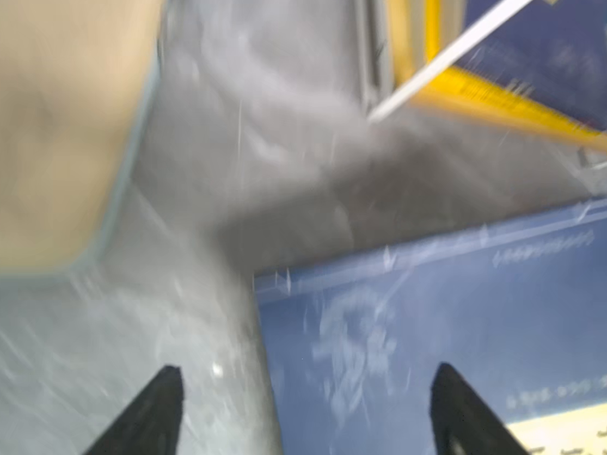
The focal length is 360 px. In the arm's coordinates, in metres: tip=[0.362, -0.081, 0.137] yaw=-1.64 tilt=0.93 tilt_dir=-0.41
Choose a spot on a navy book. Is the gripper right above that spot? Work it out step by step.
Navy book: pixel (522, 301)
Where the gripper would land: (213, 362)
Offset right in the picture ≈ 0.126 m
Offset up in the picture ≈ 0.025 m
Picture right, in the arm's axes = (cos(yaw), sin(yaw)) = (cos(-1.64), sin(-1.64)) = (-0.069, -0.998)
Picture up, in the arm's axes = (-sin(yaw), cos(yaw)) = (0.998, -0.069)
Move = offset right * picture right + offset up * picture up = 0.126 * (-0.069, -0.998) + 0.025 * (0.998, -0.069) = (0.016, -0.127) m
Goal = tip + move = (0.362, -0.081) + (0.016, -0.127) = (0.378, -0.208) m
Distance to move = sqrt(0.016^2 + (-0.127)^2) = 0.128 m
Lined up (within 0.02 m)? 0.128 >= 0.02, so no
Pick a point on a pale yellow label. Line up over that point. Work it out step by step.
Pale yellow label: pixel (598, 449)
Where the gripper would land: (213, 362)
Offset right in the picture ≈ 0.158 m
Offset up in the picture ≈ -0.034 m
Picture right, in the arm's axes = (cos(yaw), sin(yaw)) = (cos(-1.64), sin(-1.64)) = (-0.069, -0.998)
Picture up, in the arm's axes = (-sin(yaw), cos(yaw)) = (0.998, -0.069)
Move = offset right * picture right + offset up * picture up = 0.158 * (-0.069, -0.998) + (-0.034) * (0.998, -0.069) = (-0.045, -0.155) m
Goal = tip + move = (0.362, -0.081) + (-0.045, -0.155) = (0.317, -0.236) m
Distance to move = sqrt((-0.045)^2 + (-0.155)^2) = 0.161 m
Lined up already (within 0.02 m)? 0.161 >= 0.02, so no
